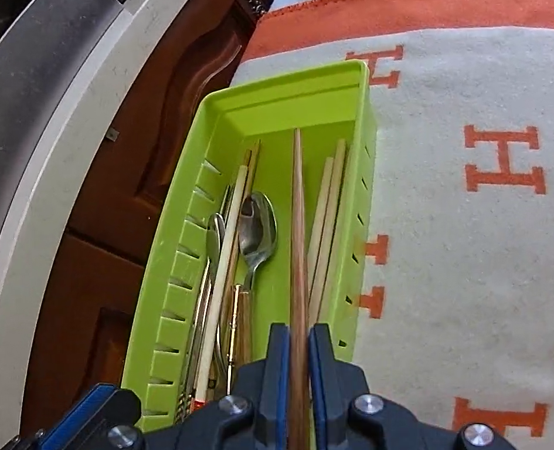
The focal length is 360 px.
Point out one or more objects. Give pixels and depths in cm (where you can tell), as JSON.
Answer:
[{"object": "brown stick", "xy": [296, 212]}, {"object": "tray", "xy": [355, 71], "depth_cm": 18.7}, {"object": "cloth", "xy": [502, 247], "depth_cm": 15.1}]

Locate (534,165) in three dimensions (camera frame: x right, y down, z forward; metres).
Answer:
(0.138, -0.034, 0.155)

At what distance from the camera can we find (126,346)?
0.33m

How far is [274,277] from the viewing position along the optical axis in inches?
8.09

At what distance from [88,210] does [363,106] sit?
0.788 ft

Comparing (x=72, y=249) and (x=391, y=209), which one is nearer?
(x=391, y=209)

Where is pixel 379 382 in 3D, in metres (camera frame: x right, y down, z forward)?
(0.049, 0.076, 0.156)

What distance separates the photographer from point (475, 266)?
154 millimetres

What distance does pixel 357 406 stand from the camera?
0.08 metres

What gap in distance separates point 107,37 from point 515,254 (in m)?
0.38

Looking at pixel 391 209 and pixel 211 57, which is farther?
pixel 211 57

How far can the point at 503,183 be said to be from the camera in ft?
0.53

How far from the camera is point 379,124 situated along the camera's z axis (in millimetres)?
215

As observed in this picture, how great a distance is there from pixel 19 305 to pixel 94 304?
0.280 feet

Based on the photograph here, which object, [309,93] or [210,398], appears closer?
[210,398]

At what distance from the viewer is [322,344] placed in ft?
0.35

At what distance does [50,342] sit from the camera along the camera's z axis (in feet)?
0.82

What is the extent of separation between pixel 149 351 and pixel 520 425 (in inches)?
7.77
